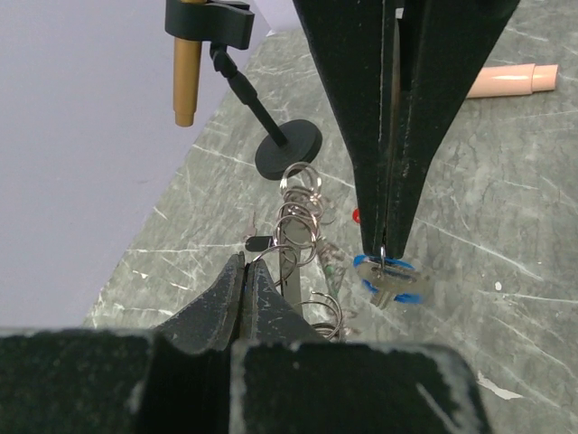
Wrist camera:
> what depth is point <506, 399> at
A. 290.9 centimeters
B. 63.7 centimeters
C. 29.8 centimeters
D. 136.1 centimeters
C. 29.8 centimeters
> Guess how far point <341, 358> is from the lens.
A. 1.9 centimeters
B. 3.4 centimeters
B. 3.4 centimeters
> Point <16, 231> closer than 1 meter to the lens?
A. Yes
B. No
A. Yes
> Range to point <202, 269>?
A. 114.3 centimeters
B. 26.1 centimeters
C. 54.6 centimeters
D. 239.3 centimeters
C. 54.6 centimeters
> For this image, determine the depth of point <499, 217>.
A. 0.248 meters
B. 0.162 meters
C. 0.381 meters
C. 0.381 meters
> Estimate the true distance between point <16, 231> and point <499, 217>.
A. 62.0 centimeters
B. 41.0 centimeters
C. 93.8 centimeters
A. 62.0 centimeters
